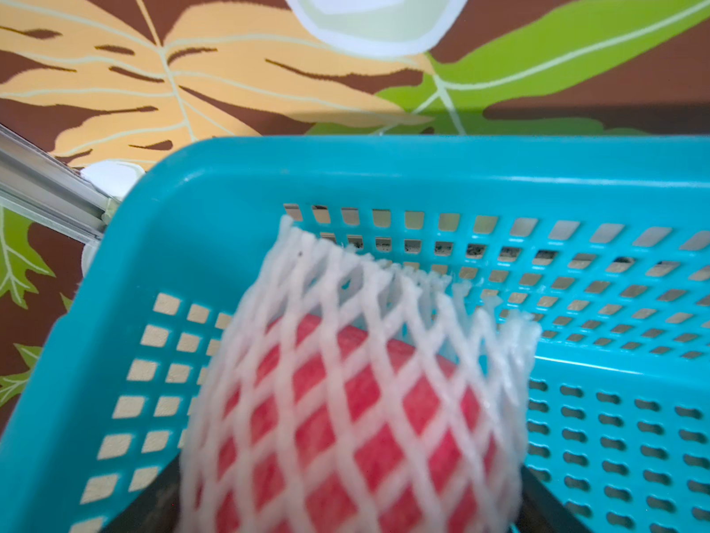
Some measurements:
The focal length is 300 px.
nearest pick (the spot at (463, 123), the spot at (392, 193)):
The spot at (392, 193)
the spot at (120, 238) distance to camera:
93mm
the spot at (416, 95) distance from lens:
137mm
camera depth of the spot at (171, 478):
61mm
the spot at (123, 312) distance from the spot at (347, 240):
76mm
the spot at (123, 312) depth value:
90mm
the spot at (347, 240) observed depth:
113mm
